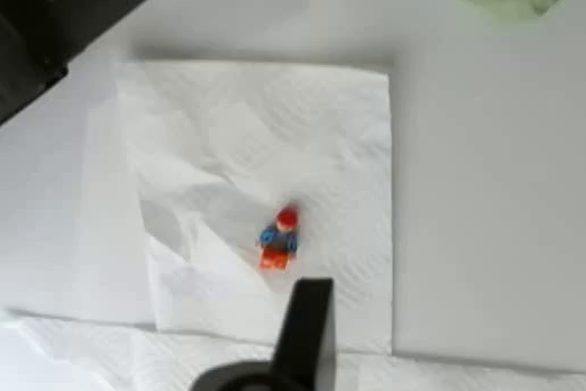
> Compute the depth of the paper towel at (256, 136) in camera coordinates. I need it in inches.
about 18.8 inches
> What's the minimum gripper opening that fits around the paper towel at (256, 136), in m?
about 0.151 meters
